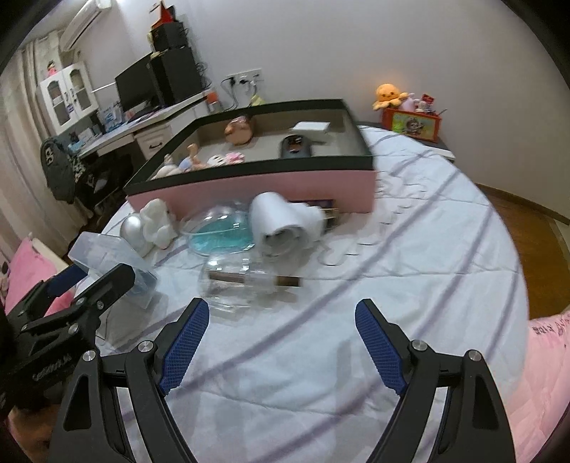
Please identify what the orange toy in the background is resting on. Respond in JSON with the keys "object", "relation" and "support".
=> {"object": "orange toy", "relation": "on", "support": "red box"}
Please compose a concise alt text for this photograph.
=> A black gripper reaches over a pale table holding white and teal objects beside a large open container.
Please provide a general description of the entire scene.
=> The photograph shows an indoor room with a pale, marbled table on which several white and teal objects are clustered in front of a large open container with a dark rim. Black gripper parts enter the view from the left and the bottom edge. Behind the table are a light-coloured wall, a wooden floor and a few items of furniture and clutter.
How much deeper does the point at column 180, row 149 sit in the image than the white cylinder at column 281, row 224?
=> In this image, the point at column 180, row 149 is behind the white cylinder at column 281, row 224 by roughly 0.182m.
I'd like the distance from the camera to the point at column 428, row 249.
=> Relative to the camera, the point at column 428, row 249 sits at a depth of 0.157m.
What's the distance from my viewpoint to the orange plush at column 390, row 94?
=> The camera depth at the orange plush at column 390, row 94 is 0.848m.
